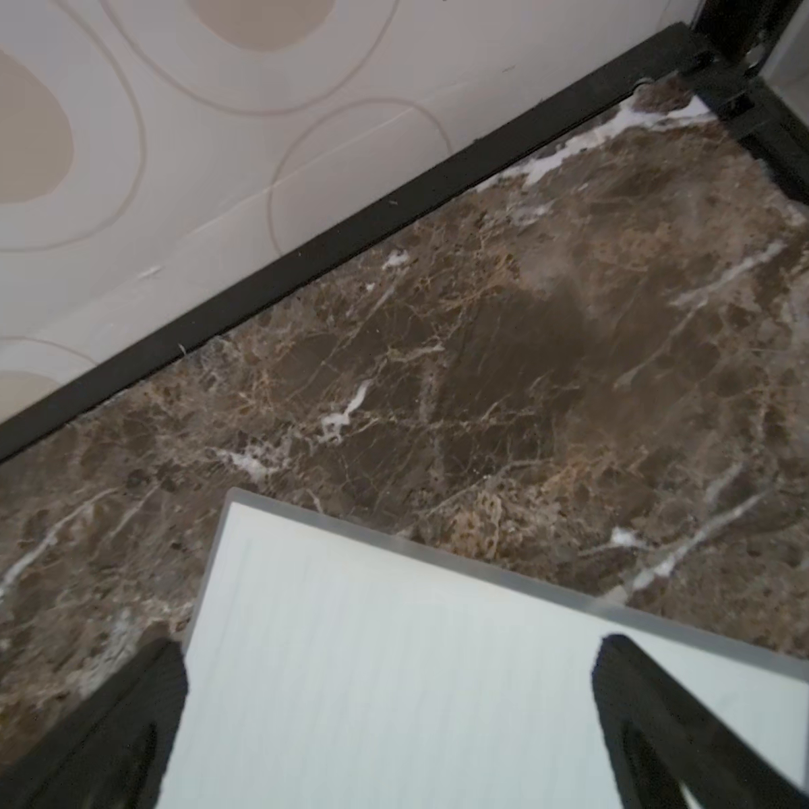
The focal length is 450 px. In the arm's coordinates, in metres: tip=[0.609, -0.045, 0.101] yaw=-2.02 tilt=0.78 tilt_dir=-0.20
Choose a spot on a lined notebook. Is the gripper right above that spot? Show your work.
Lined notebook: at (389, 667)
Where the gripper would land: (438, 613)
Error right in the image ~ -0.018 m
Error up in the image ~ -0.018 m
Image right, in the arm's axes = (cos(yaw), sin(yaw)) = (cos(-2.02), sin(-2.02)) = (-0.434, -0.901)
Image up, in the arm's axes = (-sin(yaw), cos(yaw)) = (0.901, -0.434)
Move = error right * image right + error up * image up = -0.018 * (-0.434, -0.901) + (-0.018) * (0.901, -0.434) = (-0.008, 0.024) m
New position = tip + move = (0.609, -0.045) + (-0.008, 0.024) = (0.601, -0.021) m
Length of the move = sqrt((-0.008)**2 + 0.024**2) = 0.025 m
Lined up (within 0.02 m)? 0.025 >= 0.02, so no
